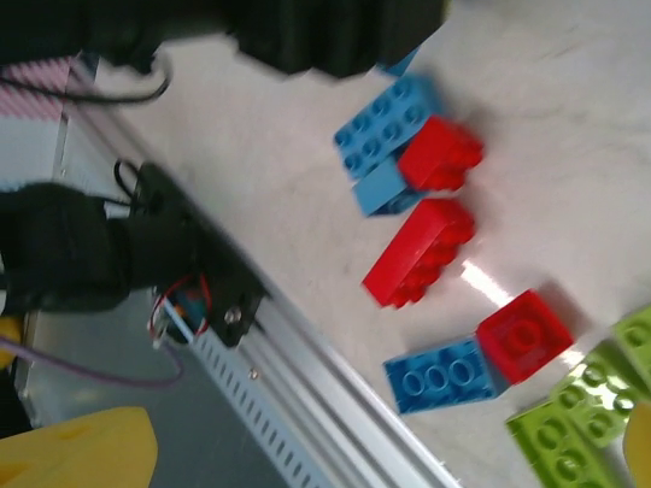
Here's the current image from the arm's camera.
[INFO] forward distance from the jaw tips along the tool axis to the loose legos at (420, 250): 15 cm.
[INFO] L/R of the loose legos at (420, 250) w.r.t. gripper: Right.
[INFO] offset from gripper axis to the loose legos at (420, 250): Right 2 cm, then down 3 cm.
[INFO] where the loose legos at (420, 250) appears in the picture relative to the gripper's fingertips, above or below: Above.
